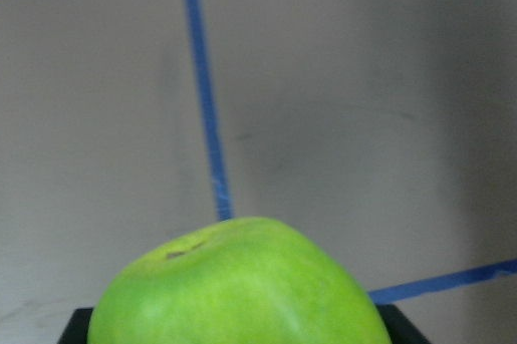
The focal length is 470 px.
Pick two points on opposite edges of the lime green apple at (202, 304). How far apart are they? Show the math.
True size ≈ 8.3 cm
Edges: (97, 304), (372, 304)
Size in pixels = 372 - 97 = 275 px
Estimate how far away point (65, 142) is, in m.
0.287
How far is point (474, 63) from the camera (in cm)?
31.3
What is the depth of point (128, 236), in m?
0.290
